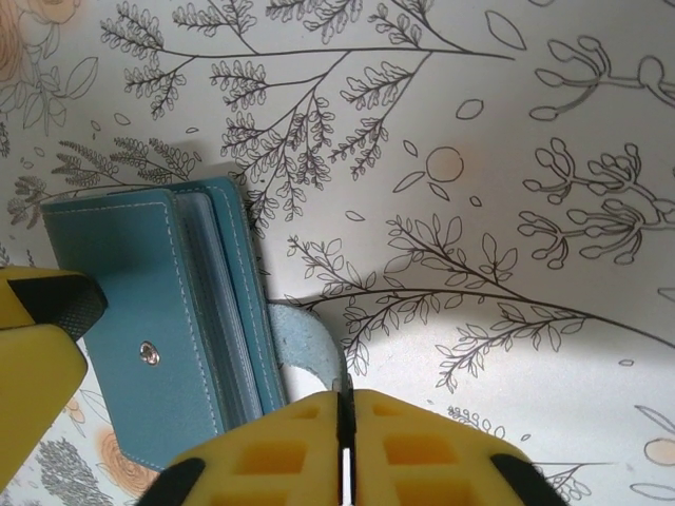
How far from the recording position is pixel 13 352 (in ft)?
0.274

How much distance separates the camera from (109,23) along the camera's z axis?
128 mm

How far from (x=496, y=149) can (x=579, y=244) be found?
29 millimetres

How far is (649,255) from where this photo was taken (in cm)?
9.0

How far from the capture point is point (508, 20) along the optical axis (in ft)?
0.288

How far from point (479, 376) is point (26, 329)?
4.38 inches

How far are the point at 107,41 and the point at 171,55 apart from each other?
26mm

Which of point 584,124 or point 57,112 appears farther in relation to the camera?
point 57,112

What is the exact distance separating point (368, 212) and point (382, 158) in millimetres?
15

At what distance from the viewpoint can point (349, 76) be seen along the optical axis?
104 mm

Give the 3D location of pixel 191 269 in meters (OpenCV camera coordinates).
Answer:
(-0.044, 0.005, 0.120)

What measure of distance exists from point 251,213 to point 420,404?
0.078 m

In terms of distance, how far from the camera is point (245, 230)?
0.123 metres

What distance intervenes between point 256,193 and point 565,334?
93 millimetres

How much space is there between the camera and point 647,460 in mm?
103

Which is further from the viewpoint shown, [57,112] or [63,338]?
[57,112]

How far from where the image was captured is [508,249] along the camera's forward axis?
0.102m

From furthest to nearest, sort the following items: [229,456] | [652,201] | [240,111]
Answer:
1. [240,111]
2. [652,201]
3. [229,456]

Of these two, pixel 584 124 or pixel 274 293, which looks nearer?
pixel 584 124

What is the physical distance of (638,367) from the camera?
9.8 cm

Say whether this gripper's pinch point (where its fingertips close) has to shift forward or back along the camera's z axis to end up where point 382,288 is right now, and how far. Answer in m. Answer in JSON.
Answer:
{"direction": "forward", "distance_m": 0.025}

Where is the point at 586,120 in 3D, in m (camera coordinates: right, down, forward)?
(0.053, -0.028, 0.088)

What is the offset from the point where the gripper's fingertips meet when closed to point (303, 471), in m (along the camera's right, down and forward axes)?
(-0.007, -0.003, -0.033)

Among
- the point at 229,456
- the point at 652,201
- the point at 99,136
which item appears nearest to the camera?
the point at 229,456

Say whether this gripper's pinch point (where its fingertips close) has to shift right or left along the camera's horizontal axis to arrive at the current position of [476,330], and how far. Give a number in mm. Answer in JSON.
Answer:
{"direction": "right", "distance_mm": 35}

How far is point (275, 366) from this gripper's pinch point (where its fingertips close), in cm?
4.6

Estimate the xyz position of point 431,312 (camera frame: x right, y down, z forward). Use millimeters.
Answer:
(25, 17, 114)
